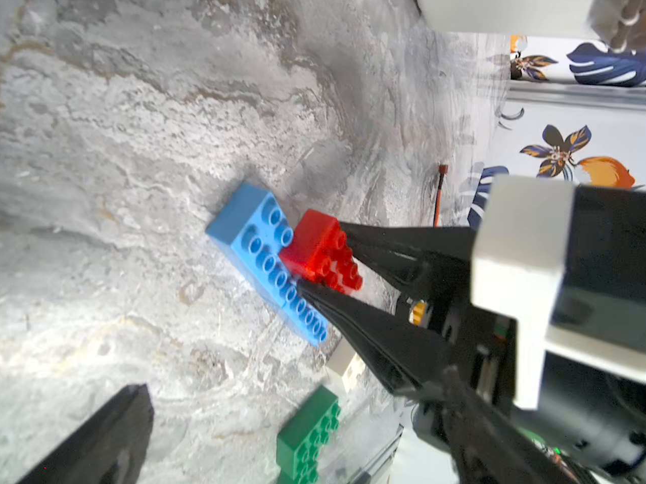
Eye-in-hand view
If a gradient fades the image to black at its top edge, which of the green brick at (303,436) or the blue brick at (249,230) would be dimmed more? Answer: the blue brick
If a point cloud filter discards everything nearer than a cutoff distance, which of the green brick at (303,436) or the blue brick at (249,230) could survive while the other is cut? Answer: the green brick
